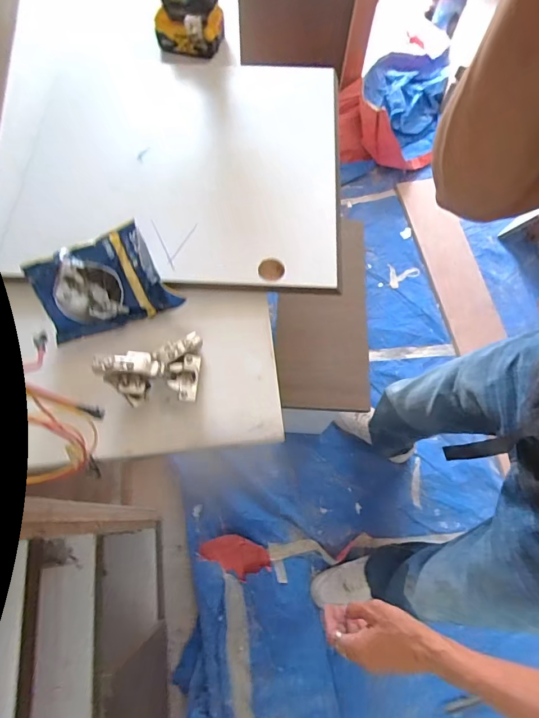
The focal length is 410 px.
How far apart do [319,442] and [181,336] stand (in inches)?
31.53

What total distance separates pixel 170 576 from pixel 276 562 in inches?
11.67

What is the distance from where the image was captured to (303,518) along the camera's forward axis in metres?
1.18

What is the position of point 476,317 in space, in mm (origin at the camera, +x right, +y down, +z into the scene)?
(684, -138, 1361)

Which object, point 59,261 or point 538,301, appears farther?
point 538,301

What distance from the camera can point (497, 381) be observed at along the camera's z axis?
0.56m

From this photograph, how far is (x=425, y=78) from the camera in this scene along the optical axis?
1.74 metres

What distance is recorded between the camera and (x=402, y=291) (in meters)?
1.45

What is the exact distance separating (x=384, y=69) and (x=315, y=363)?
1.48 meters

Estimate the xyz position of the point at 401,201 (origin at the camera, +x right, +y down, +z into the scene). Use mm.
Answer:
(510, -610, 1588)

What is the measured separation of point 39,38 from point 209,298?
641 millimetres

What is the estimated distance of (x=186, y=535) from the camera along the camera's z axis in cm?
119.8

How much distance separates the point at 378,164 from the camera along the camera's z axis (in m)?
1.62

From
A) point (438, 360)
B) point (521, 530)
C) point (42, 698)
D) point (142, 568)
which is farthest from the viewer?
point (438, 360)

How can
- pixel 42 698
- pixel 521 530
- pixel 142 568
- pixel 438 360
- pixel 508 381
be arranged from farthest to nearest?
pixel 438 360, pixel 142 568, pixel 42 698, pixel 508 381, pixel 521 530

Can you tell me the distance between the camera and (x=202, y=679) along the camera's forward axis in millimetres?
1027

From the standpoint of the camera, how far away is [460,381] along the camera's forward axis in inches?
24.47

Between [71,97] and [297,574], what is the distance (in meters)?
1.22

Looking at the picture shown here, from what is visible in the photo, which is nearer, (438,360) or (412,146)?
(438,360)

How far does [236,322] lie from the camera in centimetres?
53.9

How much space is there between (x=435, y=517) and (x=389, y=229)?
1.00 metres

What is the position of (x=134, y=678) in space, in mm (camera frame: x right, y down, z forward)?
(-244, 577, 743)

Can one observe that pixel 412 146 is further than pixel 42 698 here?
Yes
